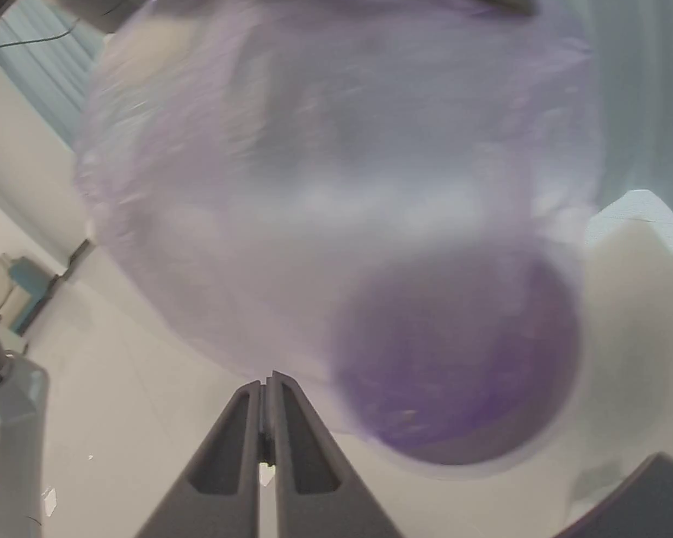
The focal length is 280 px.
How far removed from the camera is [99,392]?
29.45 inches

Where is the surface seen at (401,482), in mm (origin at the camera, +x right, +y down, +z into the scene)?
(105, 302, 358)

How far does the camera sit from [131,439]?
567 mm

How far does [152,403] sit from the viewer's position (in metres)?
0.637

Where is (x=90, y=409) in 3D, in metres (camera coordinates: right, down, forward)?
(-0.838, 0.540, 0.705)

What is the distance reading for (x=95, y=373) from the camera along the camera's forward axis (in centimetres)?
83.9

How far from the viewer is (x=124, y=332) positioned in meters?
0.945

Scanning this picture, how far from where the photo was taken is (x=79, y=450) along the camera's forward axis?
584mm

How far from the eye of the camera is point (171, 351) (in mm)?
752

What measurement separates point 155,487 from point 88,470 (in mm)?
348

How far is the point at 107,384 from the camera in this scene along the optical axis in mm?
763

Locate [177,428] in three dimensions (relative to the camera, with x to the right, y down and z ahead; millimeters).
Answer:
(-353, 391, 552)

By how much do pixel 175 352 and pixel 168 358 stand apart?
0.090ft

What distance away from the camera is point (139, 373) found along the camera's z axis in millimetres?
742
